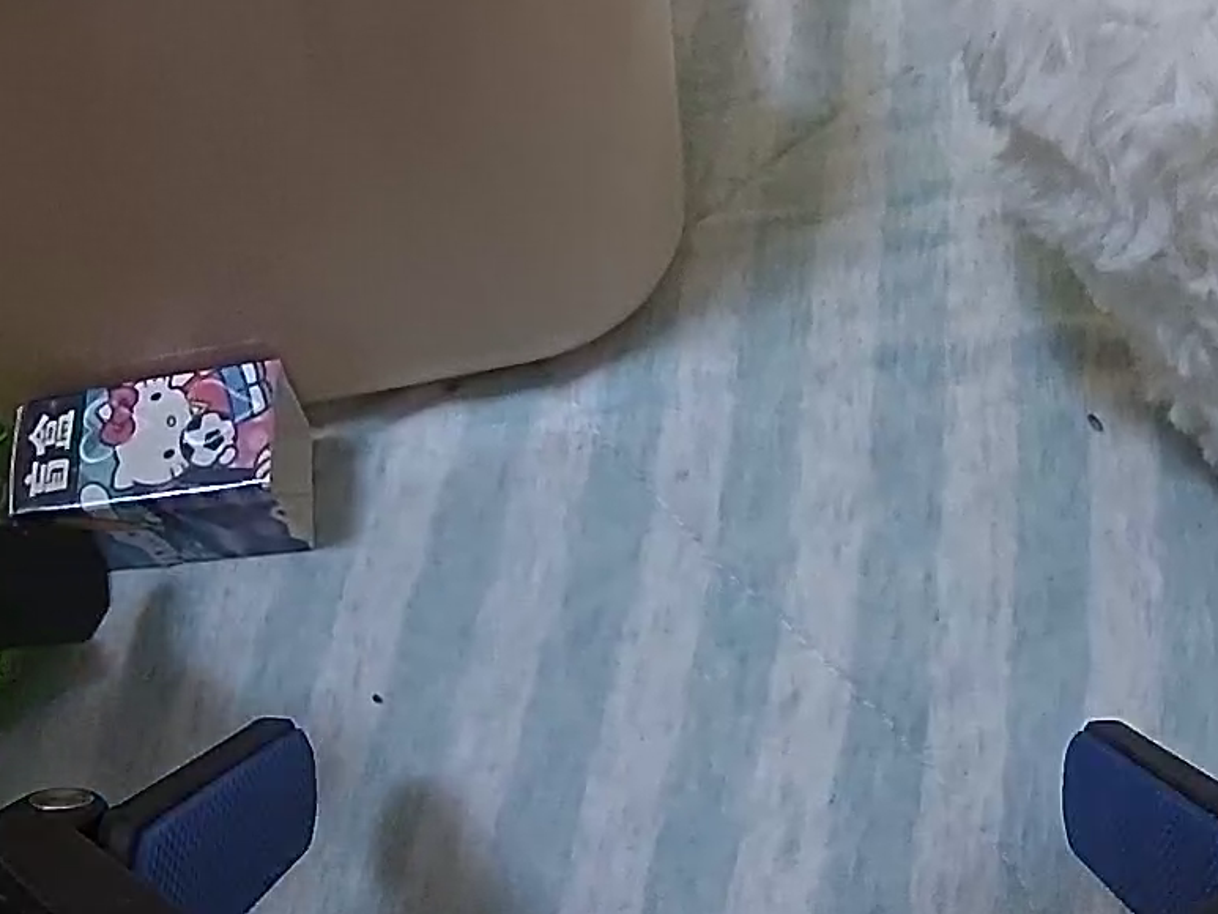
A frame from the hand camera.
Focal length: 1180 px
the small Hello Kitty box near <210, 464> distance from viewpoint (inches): 7
